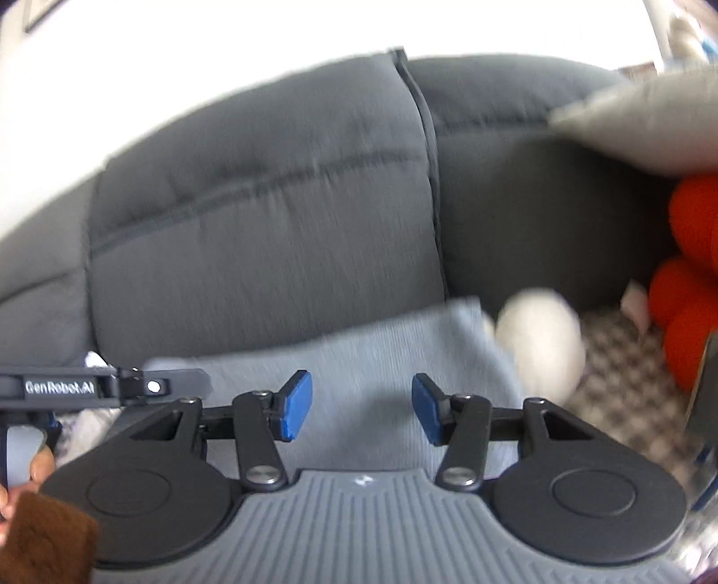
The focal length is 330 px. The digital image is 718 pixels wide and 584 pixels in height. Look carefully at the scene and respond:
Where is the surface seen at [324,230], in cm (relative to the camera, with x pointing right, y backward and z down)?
(-3.8, -35.2, -7.2)

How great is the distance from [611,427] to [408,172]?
1.082 ft

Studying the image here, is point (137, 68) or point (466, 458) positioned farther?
point (137, 68)

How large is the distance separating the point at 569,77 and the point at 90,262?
2.236 ft

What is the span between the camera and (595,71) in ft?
0.71

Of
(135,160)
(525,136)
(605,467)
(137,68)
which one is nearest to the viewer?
(605,467)

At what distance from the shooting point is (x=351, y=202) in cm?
35.8

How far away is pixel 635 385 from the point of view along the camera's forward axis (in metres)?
0.21

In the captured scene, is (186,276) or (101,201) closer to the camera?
(186,276)

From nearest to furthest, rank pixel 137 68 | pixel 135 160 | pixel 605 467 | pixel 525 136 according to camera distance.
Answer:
pixel 605 467 → pixel 525 136 → pixel 135 160 → pixel 137 68

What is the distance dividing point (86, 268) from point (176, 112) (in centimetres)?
34.9

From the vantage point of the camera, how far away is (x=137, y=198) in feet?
1.24

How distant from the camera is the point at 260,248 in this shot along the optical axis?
347 millimetres

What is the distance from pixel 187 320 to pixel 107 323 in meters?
0.15

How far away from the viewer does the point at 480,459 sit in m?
0.06

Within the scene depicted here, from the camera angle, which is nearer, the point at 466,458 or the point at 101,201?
the point at 466,458

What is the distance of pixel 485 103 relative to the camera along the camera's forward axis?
1.132 ft

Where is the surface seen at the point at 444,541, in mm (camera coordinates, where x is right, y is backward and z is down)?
(13, -40, 37)

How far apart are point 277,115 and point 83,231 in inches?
14.45

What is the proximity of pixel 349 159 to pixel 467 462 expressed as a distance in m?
0.36

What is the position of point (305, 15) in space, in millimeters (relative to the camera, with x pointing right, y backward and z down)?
(-109, -481, -564)

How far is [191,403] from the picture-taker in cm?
8.6

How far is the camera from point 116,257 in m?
0.38
